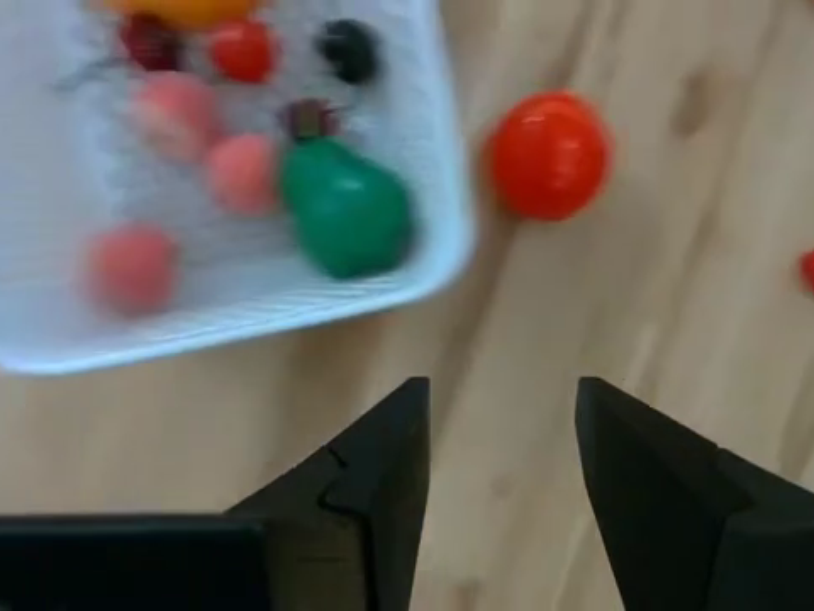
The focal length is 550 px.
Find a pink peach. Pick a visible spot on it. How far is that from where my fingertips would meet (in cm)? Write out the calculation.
Where the fingertips would meet: at (514, 406), depth ~ 11.0 cm
Pink peach: at (175, 111), depth ~ 21.7 cm
Forward = object depth - fingertip depth = 21.7 - 11.0 = 10.7 cm
Right of the fingertips ~ -12.5 cm
Down from the fingertips ~ -9.8 cm
Total distance = sqrt(forward**2 + right**2 + down**2) = sqrt(10.7**2 + (-12.5)**2 + (-9.8)**2) = 19.2 cm
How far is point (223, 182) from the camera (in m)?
0.219
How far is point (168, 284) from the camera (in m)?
0.228
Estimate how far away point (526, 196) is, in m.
0.237
